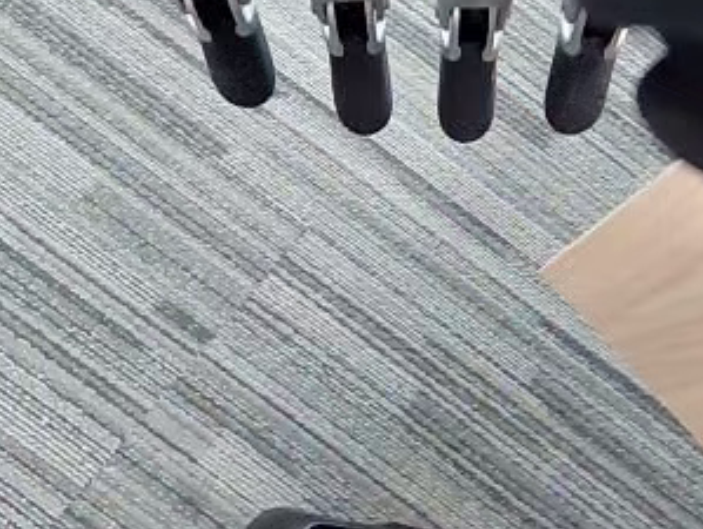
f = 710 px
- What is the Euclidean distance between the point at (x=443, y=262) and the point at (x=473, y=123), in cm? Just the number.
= 42.7
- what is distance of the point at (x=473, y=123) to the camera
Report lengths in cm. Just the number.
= 17.5
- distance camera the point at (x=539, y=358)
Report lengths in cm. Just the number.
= 58.1
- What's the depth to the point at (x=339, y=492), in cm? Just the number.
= 52.7
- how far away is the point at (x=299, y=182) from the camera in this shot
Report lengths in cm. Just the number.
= 59.9
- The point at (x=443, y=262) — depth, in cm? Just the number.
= 59.8
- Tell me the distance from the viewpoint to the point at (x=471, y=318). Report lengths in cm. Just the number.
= 58.4
